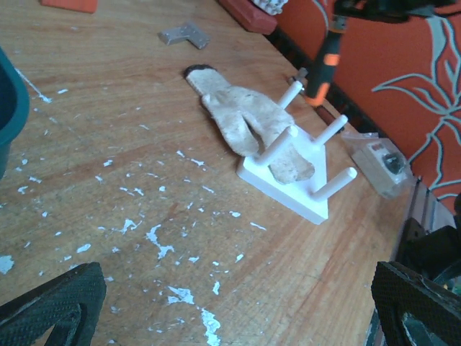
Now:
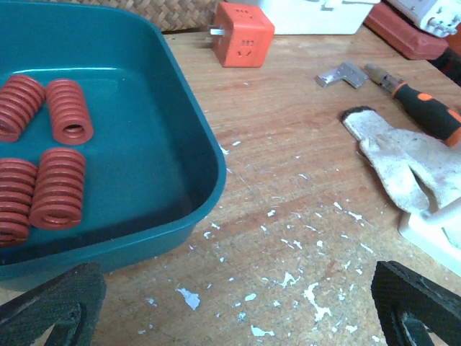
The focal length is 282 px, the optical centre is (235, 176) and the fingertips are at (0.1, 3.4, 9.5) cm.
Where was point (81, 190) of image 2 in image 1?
out of view
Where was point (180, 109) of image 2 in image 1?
out of view
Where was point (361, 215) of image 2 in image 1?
[203, 162]
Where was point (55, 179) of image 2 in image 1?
out of view
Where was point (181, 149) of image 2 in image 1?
out of view
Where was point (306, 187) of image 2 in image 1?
[147, 137]
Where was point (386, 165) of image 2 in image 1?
[224, 116]
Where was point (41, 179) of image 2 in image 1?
out of view
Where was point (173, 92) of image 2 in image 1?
out of view
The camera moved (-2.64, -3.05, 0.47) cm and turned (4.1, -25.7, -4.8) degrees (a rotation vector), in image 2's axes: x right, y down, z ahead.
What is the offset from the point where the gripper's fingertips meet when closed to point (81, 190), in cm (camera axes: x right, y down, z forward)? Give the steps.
In image 1: out of view, so can't triangulate
Depth by eye: about 19.8 cm
Right of the camera = (x - centre x) * depth / focal length = (81 - 235) * 19.8 / 282 = -10.8 cm
Down from the camera = (y - centre y) * depth / focal length = (190 - 176) * 19.8 / 282 = 1.0 cm
Offset = (right, down, depth) - fingertips = (-10.8, 1.0, 19.8) - (0.1, 3.4, 9.5) = (-10.9, -2.4, 10.3) cm
Would the fingertips close on that exact spot? no
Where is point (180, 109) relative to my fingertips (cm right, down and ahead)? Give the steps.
In image 1: out of view, so can't triangulate
Depth by eye: about 23.0 cm
Right of the camera = (x - centre x) * depth / focal length = (180 - 235) * 23.0 / 282 = -4.5 cm
Down from the camera = (y - centre y) * depth / focal length = (109 - 176) * 23.0 / 282 = -5.5 cm
Offset = (right, down, depth) - fingertips = (-4.5, -5.5, 23.0) - (0.1, 3.4, 9.5) = (-4.6, -8.9, 13.5) cm
Would the fingertips close on that exact spot? no
